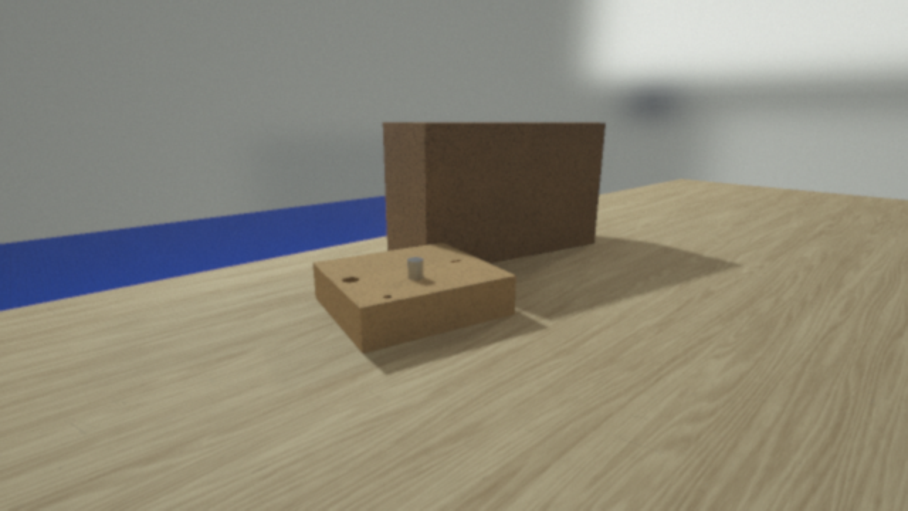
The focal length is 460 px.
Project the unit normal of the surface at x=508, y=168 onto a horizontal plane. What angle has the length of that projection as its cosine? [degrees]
0
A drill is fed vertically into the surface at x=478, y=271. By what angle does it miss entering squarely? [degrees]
0
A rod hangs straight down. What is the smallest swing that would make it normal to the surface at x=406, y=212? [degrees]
90
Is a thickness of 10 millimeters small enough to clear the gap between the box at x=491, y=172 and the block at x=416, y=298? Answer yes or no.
no
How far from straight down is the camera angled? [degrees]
74
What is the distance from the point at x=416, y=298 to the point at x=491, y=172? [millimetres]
208
